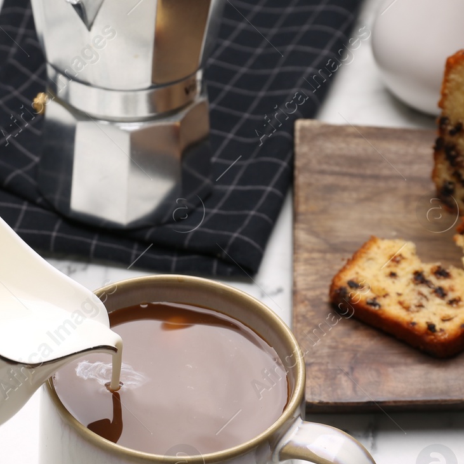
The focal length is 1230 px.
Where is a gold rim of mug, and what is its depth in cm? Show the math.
Position in the image: (239, 301)
Opposite edges: (65, 421), (294, 336)
Span in pixels = √((294 − 65)² + (421 − 336)²) = 244 px
Real span ≈ 8.8 cm
Depth = focal length × real span ÷ span in pixels = 1230 × 8.8 ÷ 244 = 44.4 cm
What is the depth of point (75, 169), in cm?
61.7
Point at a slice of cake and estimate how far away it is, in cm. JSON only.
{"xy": [408, 296], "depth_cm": 56.4}
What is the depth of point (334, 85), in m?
0.71
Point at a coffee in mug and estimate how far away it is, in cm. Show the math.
Position in the image: (178, 382)
Opposite edges: (54, 386), (285, 377)
Span in pixels = √((285 − 54)² + (386 − 377)²) = 231 px
Real span ≈ 8.6 cm
Depth = focal length × real span ÷ span in pixels = 1230 × 8.6 ÷ 231 = 45.8 cm
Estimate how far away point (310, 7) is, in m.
0.74
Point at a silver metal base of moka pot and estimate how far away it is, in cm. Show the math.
Position in the image: (125, 154)
Opposite edges: (41, 152), (210, 159)
Span in pixels = √((210 − 41)² + (159 − 152)²) = 169 px
Real span ≈ 8.4 cm
Depth = focal length × real span ÷ span in pixels = 1230 × 8.4 ÷ 169 = 61.1 cm
